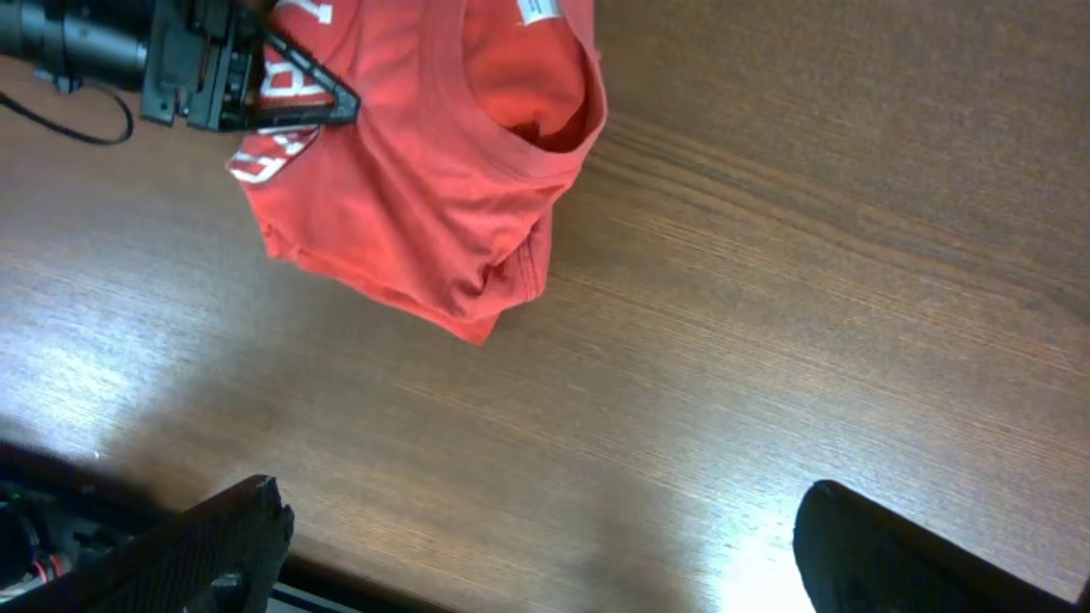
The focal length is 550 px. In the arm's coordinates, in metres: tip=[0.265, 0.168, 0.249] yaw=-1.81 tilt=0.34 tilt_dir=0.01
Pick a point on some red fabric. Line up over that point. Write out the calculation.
Red fabric: pixel (402, 198)
Where the gripper would land: (577, 322)
Error right in the picture ≈ -0.100 m
Error up in the picture ≈ 0.073 m
Picture right, in the arm's axes = (cos(yaw), sin(yaw)) = (cos(-1.81), sin(-1.81)) = (-0.237, -0.972)
Picture up, in the arm's axes = (-sin(yaw), cos(yaw)) = (0.972, -0.237)
Move = error right · picture right + error up · picture up = -0.100 · (-0.237, -0.972) + 0.073 · (0.972, -0.237) = (0.095, 0.080) m
Target = tip + move = (0.265, 0.168) + (0.095, 0.080) = (0.360, 0.248) m
Distance to move = √(0.095² + 0.080²) = 0.124 m
Lined up before the move (within 0.02 m)? 0.124 ≥ 0.02, so no
